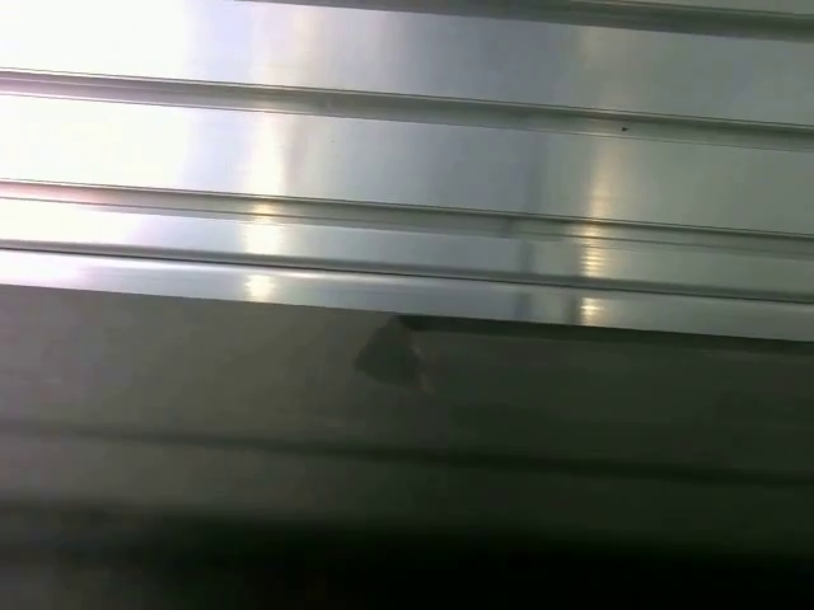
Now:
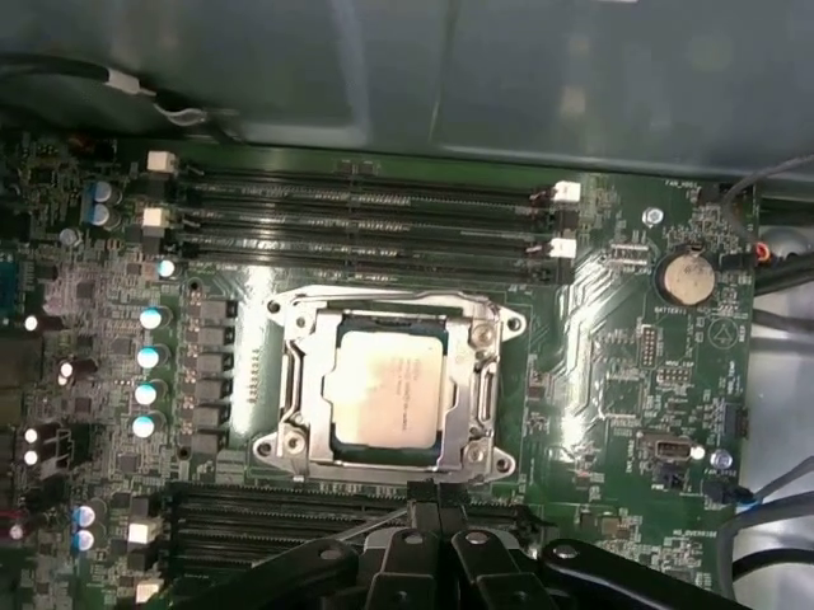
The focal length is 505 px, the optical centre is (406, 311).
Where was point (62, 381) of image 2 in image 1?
out of view
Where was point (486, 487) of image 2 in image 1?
out of view
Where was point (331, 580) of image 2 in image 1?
on the gripper
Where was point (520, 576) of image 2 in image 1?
on the gripper
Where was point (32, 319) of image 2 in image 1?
out of view
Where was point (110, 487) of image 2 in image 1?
out of view
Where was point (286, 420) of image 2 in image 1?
out of view
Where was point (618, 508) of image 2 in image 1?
out of view
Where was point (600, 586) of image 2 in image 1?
on the gripper
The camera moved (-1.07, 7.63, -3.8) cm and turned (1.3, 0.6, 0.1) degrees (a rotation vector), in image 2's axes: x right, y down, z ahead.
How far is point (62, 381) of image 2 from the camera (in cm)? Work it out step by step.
Same point in image 1: out of view, so can't triangulate
Depth ≈ 19.7 cm
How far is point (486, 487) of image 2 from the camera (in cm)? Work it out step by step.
Same point in image 1: out of view, so can't triangulate
Depth ≈ 20.3 cm
